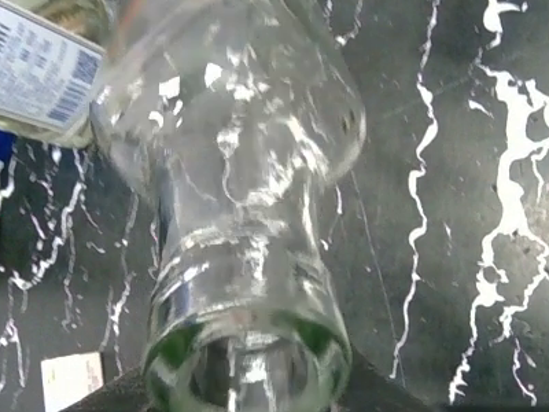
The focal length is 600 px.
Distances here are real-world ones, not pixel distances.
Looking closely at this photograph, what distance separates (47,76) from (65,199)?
0.09m

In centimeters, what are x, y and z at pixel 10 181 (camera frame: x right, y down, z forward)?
(-16.7, -1.5, 38.2)

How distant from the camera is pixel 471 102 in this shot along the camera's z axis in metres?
0.24

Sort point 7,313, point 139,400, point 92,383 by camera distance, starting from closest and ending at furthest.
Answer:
point 139,400 < point 92,383 < point 7,313

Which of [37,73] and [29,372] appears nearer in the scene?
[37,73]

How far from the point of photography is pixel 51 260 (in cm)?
35.2

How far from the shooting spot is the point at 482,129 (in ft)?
0.77

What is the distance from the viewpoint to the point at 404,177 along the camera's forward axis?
24.7cm

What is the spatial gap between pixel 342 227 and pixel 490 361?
82 millimetres

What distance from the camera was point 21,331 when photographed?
0.36 metres

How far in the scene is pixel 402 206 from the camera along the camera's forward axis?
0.24 m

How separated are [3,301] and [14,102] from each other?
146 mm

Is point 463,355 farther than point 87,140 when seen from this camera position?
No

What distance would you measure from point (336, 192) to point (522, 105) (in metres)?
0.08

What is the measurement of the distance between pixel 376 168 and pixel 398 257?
0.04m

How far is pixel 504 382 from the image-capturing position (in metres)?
0.21

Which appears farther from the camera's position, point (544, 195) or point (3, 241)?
point (3, 241)

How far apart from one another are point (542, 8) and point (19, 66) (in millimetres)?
221

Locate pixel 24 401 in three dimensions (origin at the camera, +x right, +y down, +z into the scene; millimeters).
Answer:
(-149, 116, 348)

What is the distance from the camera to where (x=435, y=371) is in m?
0.23

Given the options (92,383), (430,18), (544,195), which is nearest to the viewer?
(544,195)

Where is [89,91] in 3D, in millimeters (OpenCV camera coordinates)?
(-93, -57, 308)

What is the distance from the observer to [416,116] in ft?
0.82
